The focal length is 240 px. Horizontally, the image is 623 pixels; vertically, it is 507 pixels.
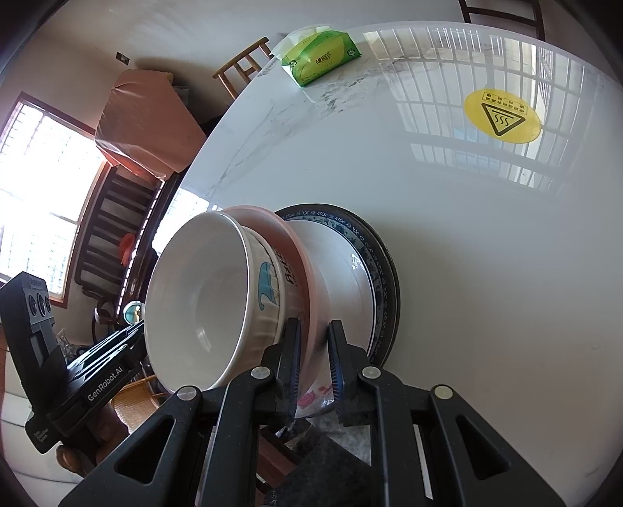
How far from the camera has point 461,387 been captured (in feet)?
0.453

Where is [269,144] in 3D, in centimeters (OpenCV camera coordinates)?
(-6.5, -19.1, 34.3)

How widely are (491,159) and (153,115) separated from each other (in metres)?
2.197

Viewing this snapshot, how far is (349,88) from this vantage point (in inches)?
11.46

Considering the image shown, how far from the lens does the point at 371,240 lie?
17.9 cm

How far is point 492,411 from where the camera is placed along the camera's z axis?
117mm

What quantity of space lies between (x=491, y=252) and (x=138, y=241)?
2438 millimetres

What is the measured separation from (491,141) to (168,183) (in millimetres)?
2327

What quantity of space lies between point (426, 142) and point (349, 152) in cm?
9.0

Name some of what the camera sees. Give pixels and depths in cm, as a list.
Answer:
- white bowl (203,300): 17.5 cm
- blue-rimmed plate (351,249): 18.3 cm
- pink bowl (284,238): 13.9 cm

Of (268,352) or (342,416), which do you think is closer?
(342,416)

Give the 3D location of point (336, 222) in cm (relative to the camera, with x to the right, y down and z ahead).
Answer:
(2.1, -3.5, 19.6)

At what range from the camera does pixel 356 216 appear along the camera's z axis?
0.642 feet

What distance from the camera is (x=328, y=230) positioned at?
0.196 m

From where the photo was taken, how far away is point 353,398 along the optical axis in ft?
0.229

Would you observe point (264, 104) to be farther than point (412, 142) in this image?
Yes

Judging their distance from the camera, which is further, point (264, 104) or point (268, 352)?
point (264, 104)

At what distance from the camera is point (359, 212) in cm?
22.7
